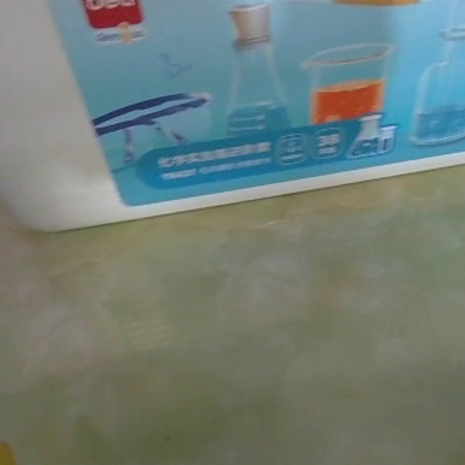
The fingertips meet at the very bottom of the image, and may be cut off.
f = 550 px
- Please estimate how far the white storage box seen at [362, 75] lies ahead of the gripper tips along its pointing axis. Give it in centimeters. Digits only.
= 12.4
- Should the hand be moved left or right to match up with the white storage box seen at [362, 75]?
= right
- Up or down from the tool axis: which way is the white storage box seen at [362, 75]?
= up
